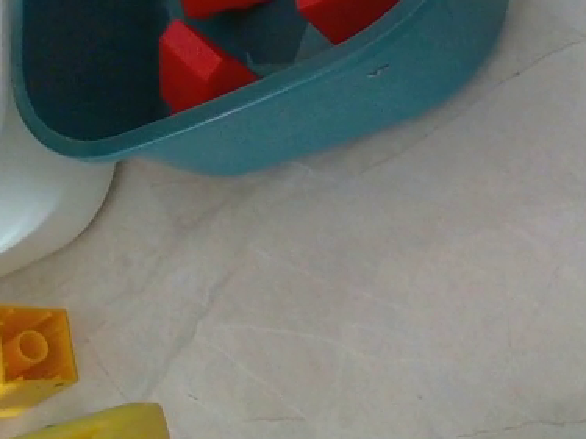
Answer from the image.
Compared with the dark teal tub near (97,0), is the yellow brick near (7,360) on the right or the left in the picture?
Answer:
left
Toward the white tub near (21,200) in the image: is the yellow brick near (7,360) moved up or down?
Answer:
up
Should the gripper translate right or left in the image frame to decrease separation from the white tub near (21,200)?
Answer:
left
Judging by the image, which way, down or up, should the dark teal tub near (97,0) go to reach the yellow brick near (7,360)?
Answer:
down
